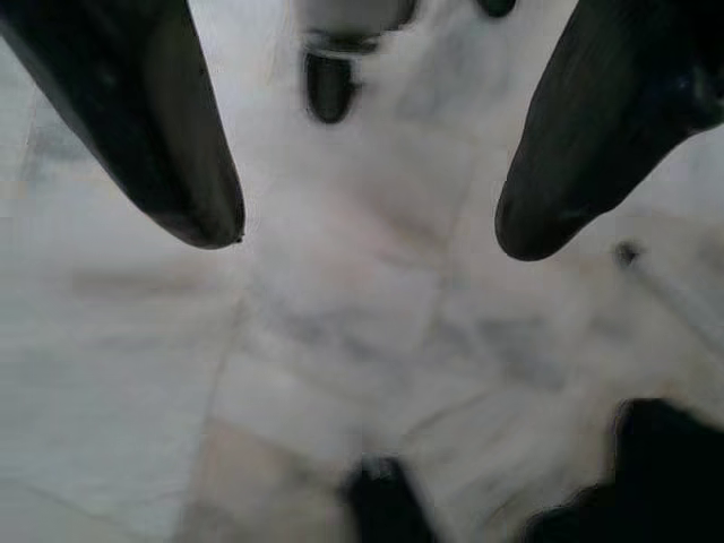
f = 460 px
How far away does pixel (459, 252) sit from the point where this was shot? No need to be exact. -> about 66 centimetres
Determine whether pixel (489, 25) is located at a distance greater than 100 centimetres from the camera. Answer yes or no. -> no
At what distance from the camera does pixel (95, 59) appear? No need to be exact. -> about 9 centimetres
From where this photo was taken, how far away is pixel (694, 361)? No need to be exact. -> about 84 centimetres
